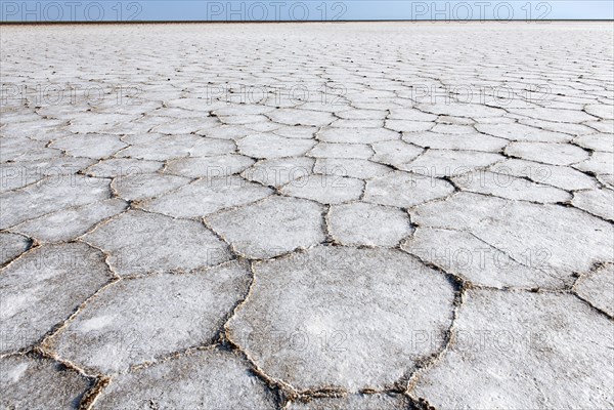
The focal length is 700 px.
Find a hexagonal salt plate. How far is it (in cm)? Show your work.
Position in the image: (342, 318)
Opposite edges: (229, 328), (450, 308)
Size in pixels = √((450 - 229)² + (328 - 308)²) = 222 px
Actual size ≈ 108.0 cm
Distance = focal length × actual size / size in pixels = 700 × 108.0 / 222 = 340.5 cm
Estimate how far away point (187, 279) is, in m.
3.714
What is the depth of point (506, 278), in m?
3.672
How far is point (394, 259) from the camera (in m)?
3.884
